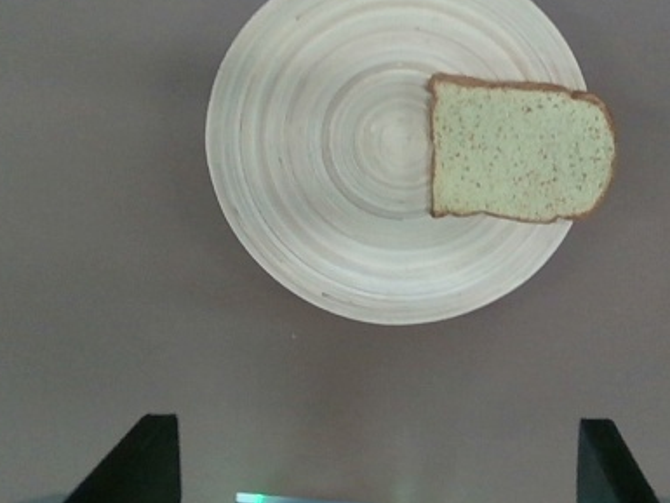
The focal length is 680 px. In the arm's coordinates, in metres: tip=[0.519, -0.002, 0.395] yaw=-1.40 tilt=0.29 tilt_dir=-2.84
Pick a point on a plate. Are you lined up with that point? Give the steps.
Plate: pixel (317, 115)
Where the gripper would land: (390, 72)
Offset right in the picture ≈ -0.058 m
Offset up in the picture ≈ -0.033 m
Picture right, in the arm's axes = (cos(yaw), sin(yaw)) = (cos(-1.40), sin(-1.40)) = (0.170, -0.985)
Picture up, in the arm's axes = (-sin(yaw), cos(yaw)) = (0.985, 0.170)
Move = offset right × picture right + offset up × picture up = -0.058 × (0.170, -0.985) + (-0.033) × (0.985, 0.170) = (-0.042, 0.052) m
Target = tip + move = (0.519, -0.002) + (-0.042, 0.052) = (0.477, 0.050) m
Distance to move = √((-0.042)² + 0.052²) = 0.067 m
Lined up (within 0.02 m)? 0.067 ≥ 0.02, so no
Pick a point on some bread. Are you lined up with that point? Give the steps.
Bread: pixel (526, 150)
Where the gripper would land: (390, 72)
Offset right in the picture ≈ 0.102 m
Offset up in the picture ≈ -0.054 m
Picture right, in the arm's axes = (cos(yaw), sin(yaw)) = (cos(-1.40), sin(-1.40)) = (0.170, -0.985)
Picture up, in the arm's axes = (-sin(yaw), cos(yaw)) = (0.985, 0.170)
Move = offset right × picture right + offset up × picture up = 0.102 × (0.170, -0.985) + (-0.054) × (0.985, 0.170) = (-0.036, -0.110) m
Target = tip + move = (0.519, -0.002) + (-0.036, -0.110) = (0.483, -0.112) m
Distance to move = √((-0.036)² + (-0.110)²) = 0.116 m
Lined up (within 0.02 m)? 0.116 ≥ 0.02, so no
